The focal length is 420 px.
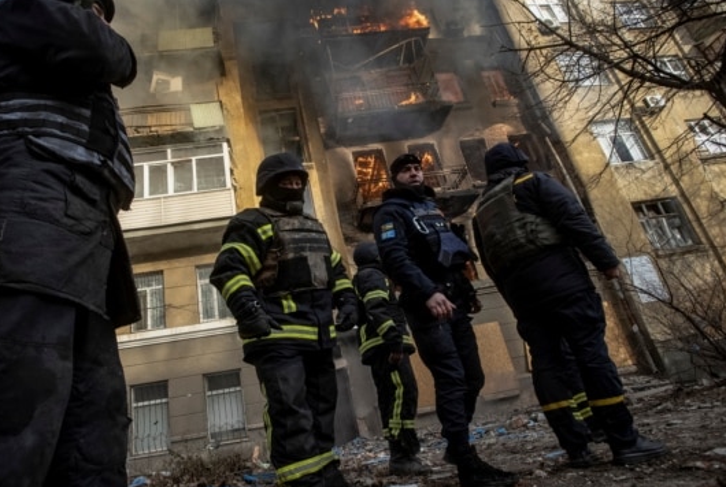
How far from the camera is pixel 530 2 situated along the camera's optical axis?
17940 millimetres

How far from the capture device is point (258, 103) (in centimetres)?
1678

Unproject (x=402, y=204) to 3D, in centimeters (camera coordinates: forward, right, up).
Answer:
(333, 30, 31)

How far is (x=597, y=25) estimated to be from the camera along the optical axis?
4352 millimetres

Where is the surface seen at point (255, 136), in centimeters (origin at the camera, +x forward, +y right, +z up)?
(1548, -403, 400)

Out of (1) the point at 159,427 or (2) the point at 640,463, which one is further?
(1) the point at 159,427

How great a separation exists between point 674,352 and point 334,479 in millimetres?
12681

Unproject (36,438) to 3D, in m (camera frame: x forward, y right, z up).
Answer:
(1.01, -0.83, -0.49)

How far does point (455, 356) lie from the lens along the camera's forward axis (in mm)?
2880

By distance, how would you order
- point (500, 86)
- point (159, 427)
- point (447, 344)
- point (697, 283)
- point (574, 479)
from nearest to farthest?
1. point (574, 479)
2. point (447, 344)
3. point (159, 427)
4. point (697, 283)
5. point (500, 86)

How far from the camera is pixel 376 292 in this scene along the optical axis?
140 inches

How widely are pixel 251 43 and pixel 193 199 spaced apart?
9622 millimetres

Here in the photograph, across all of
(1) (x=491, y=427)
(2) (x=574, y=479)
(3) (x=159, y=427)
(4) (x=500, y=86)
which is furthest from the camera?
(4) (x=500, y=86)

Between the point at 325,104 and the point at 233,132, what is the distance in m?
3.75

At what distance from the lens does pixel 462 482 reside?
2.48m

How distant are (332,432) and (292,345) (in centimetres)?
74

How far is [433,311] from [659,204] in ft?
51.0

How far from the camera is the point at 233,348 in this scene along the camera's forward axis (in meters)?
11.2

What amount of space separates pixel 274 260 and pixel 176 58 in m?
16.4

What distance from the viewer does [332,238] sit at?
13.6m

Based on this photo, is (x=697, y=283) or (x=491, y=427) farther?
(x=697, y=283)

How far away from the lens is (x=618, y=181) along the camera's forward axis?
1477 cm

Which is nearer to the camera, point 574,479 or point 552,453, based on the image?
point 574,479
